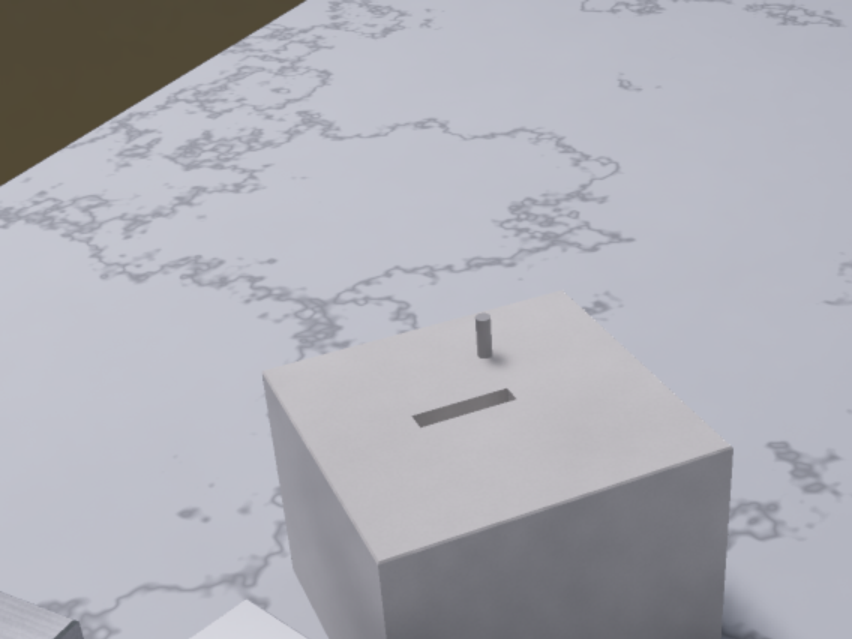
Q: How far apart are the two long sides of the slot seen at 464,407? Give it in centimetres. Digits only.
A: 0.6
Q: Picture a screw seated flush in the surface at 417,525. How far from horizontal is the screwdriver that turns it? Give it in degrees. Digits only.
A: 90
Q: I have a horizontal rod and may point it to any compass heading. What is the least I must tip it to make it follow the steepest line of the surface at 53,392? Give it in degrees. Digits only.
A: 0
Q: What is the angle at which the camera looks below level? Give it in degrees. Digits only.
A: 30
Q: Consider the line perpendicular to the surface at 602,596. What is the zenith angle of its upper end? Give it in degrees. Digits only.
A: 90
